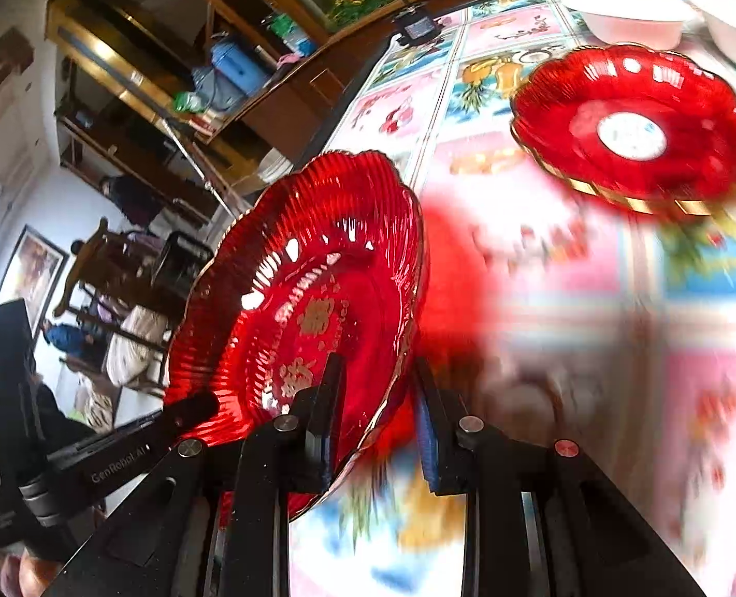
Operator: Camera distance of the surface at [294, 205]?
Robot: 20 centimeters
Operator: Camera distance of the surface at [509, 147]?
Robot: 18 centimeters
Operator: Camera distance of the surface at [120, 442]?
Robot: 9 centimeters
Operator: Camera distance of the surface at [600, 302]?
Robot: 11 centimeters
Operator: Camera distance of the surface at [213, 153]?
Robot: 182 centimeters
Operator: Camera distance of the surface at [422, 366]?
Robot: 11 centimeters
